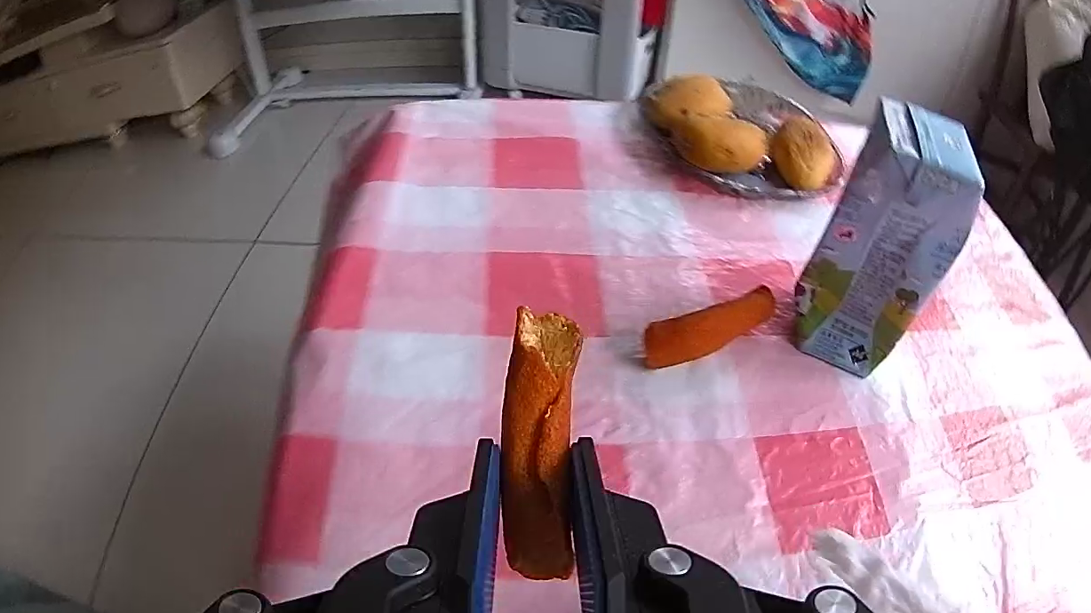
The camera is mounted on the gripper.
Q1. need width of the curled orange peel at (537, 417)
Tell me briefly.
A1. Approximately 0.015 metres.

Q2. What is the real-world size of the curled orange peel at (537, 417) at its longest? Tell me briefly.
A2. It's 0.063 metres long.

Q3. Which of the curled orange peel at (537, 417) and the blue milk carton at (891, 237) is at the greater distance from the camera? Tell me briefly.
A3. The blue milk carton lies farther out.

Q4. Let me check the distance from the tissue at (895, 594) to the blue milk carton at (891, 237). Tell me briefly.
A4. ~0.143 metres

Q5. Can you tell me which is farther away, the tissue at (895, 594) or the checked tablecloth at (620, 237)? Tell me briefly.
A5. The checked tablecloth lies farther out.

